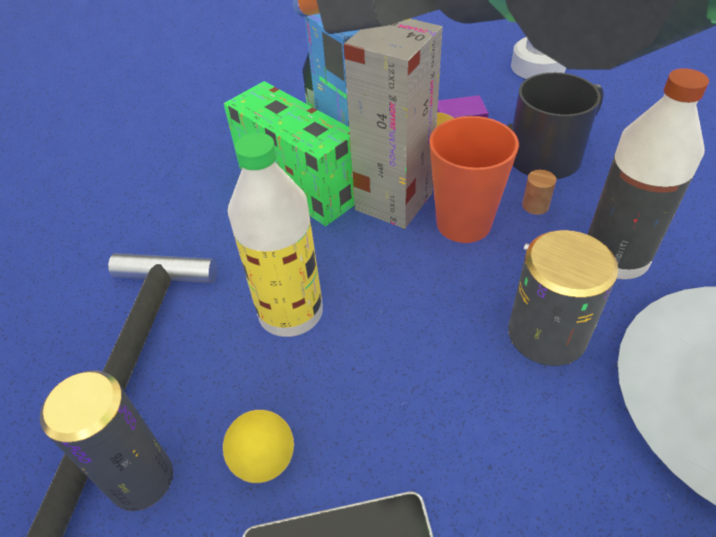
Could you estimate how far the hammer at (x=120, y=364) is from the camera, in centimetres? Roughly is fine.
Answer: Approximately 54 cm.
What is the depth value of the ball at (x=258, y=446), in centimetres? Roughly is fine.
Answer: Approximately 45 cm.
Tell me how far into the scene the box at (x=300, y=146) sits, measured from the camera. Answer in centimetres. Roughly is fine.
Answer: Approximately 63 cm.
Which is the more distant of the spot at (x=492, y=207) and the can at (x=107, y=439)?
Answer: The spot at (x=492, y=207).
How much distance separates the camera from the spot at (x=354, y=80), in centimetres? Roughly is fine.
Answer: Approximately 57 cm.
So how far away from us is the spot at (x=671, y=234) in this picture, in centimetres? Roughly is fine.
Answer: Approximately 65 cm.
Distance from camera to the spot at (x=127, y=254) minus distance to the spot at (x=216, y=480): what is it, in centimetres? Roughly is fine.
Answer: Approximately 14 cm.
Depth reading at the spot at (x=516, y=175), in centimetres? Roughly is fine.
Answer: Approximately 73 cm.
